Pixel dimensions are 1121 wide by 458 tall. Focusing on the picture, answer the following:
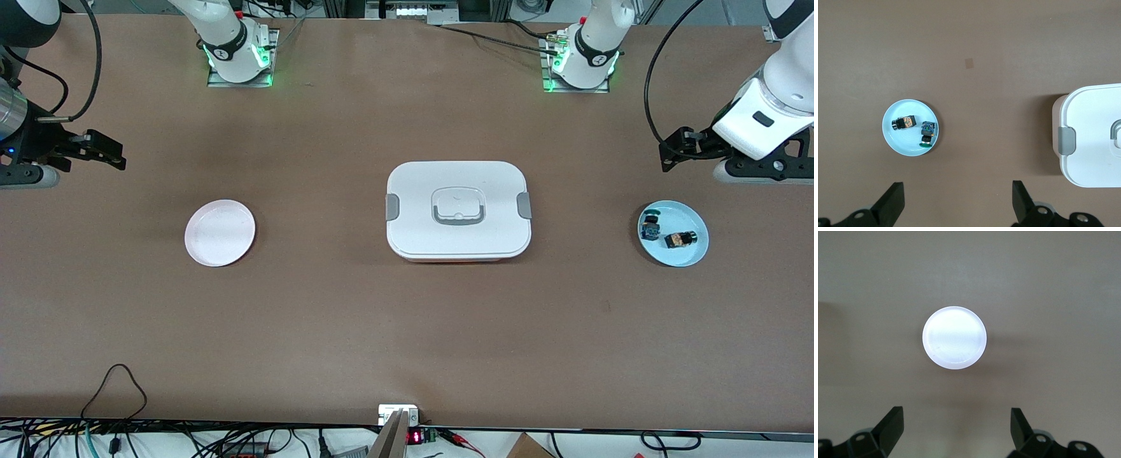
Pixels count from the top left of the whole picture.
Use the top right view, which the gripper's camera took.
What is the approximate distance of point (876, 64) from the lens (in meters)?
0.579

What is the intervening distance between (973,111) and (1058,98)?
25.7 centimetres

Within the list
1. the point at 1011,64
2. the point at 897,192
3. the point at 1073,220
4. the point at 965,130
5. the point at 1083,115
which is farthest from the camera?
the point at 965,130

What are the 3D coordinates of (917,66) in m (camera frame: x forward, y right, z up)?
(0.570, -0.166, 0.153)

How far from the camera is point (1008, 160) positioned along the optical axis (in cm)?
58.7

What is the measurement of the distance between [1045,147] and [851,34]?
2.326 ft

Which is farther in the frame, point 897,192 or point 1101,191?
point 1101,191

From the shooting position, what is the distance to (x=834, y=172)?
64.1 centimetres

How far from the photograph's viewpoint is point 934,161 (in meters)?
0.607

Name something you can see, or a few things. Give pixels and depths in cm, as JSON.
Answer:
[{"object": "white lidded box", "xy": [1093, 137], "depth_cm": 40.6}]

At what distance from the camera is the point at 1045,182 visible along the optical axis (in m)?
0.586

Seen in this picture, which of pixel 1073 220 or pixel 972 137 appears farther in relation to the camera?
pixel 972 137

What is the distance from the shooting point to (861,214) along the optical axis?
103mm

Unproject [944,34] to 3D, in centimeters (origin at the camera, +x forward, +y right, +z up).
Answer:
(55.1, -8.1, 24.4)

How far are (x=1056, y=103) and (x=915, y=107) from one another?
42.2cm

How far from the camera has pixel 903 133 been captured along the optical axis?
600 millimetres

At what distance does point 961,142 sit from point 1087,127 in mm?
352

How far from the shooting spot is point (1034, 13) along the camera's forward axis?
524 millimetres
